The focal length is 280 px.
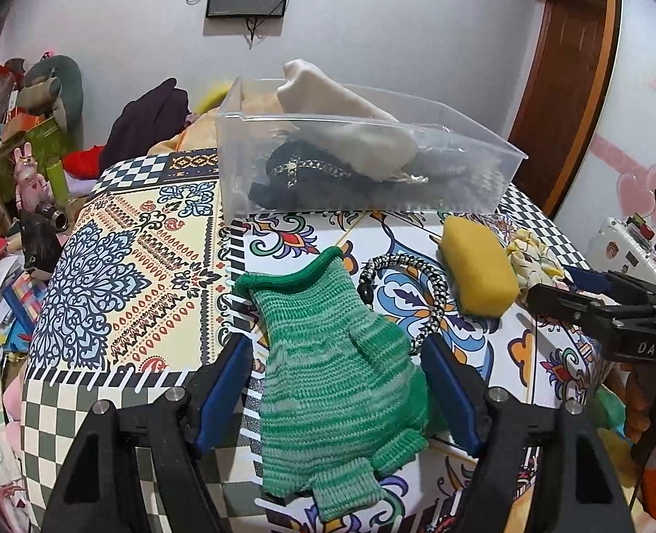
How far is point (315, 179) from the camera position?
0.595ft

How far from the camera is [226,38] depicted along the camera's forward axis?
3.385 feet

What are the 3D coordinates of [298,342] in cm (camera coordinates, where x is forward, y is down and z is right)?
(10.6, 2.9, -1.2)

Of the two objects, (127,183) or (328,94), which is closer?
(328,94)

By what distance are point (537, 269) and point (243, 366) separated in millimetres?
195

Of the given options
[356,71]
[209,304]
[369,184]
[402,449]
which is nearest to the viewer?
[402,449]

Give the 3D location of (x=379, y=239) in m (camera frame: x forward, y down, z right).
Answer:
(0.193, -0.018, 0.036)

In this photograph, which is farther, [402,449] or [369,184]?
[369,184]

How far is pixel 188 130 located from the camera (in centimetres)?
64.5

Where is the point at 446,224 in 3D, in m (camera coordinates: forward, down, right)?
(0.171, -0.027, 0.077)

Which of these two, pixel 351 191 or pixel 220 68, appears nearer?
pixel 351 191

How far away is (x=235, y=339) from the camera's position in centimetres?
10.3

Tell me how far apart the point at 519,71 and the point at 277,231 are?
2588 millimetres

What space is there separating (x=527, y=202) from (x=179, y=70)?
161.0 centimetres

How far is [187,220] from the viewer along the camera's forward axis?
184mm

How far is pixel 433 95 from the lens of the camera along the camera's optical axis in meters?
1.564

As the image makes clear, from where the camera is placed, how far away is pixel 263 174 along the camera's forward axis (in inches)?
6.61

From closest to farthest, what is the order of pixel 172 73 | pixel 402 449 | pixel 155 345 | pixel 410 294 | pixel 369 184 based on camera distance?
pixel 402 449 < pixel 155 345 < pixel 410 294 < pixel 369 184 < pixel 172 73

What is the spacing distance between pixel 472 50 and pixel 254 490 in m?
2.268

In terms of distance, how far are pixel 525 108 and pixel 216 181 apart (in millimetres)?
2489

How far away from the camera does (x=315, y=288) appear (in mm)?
130

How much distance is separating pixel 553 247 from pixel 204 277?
1.089 ft

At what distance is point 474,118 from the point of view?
1748 millimetres
